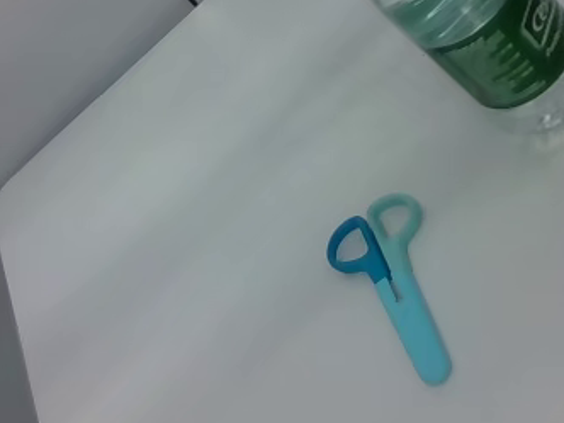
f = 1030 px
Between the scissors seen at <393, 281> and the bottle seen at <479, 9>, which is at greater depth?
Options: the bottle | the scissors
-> the scissors
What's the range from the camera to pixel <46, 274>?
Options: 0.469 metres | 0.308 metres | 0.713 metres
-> 0.713 metres
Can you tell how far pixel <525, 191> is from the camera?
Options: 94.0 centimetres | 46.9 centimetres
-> 46.9 centimetres
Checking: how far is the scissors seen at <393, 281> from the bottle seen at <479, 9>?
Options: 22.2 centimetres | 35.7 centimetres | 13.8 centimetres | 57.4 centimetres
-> 13.8 centimetres
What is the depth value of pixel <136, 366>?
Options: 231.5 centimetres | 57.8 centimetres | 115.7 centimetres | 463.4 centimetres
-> 57.8 centimetres
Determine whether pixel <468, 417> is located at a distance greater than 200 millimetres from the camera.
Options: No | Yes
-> Yes
